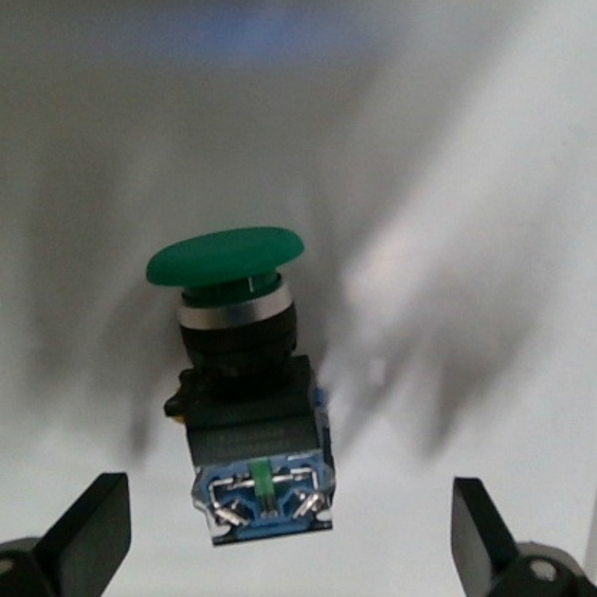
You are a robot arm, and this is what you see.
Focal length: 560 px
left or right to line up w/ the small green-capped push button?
With the gripper as reference, the small green-capped push button sits to the left.
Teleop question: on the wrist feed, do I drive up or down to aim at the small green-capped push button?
In the camera picture, the jaws need to travel toward the small green-capped push button by going up.
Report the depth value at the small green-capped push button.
From where the picture was taken, the small green-capped push button is about 129mm away.
